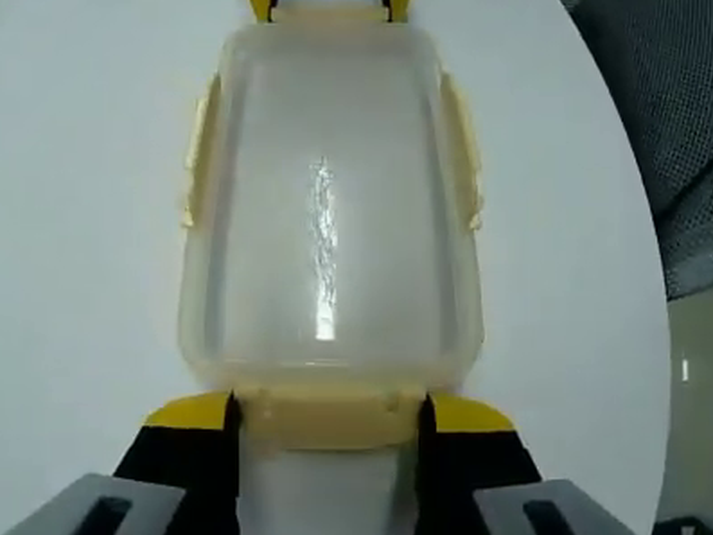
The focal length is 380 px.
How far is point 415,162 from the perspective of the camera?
0.153 metres

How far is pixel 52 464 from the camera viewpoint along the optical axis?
119 millimetres

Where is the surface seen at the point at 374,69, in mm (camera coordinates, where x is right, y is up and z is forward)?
(10, 96, 167)

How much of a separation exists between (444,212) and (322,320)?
0.208 ft

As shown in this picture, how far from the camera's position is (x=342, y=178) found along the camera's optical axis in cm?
15.0

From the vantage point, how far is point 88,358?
135mm

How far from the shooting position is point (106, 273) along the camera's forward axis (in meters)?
0.146

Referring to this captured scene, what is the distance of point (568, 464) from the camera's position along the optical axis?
0.448ft

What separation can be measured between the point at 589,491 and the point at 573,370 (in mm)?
65

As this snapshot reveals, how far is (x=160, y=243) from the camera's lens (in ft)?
0.495

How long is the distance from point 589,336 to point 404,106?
5.45 inches

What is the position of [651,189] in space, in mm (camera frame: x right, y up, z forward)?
(190, 42, 186)

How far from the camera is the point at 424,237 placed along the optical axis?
145 millimetres

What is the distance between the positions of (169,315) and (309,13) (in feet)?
0.535

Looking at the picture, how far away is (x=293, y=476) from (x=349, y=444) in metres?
0.035

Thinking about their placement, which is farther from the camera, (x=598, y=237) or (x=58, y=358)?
(x=598, y=237)

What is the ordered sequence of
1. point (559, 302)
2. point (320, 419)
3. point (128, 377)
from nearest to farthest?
point (320, 419)
point (128, 377)
point (559, 302)

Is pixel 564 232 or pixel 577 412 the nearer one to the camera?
pixel 577 412

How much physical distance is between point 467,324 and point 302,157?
0.095m

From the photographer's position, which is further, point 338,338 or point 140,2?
point 140,2

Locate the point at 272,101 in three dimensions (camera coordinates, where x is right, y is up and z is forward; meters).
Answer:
(-0.038, 0.076, 0.159)

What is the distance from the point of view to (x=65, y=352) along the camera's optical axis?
0.134 m

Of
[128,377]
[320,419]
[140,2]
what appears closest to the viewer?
[320,419]
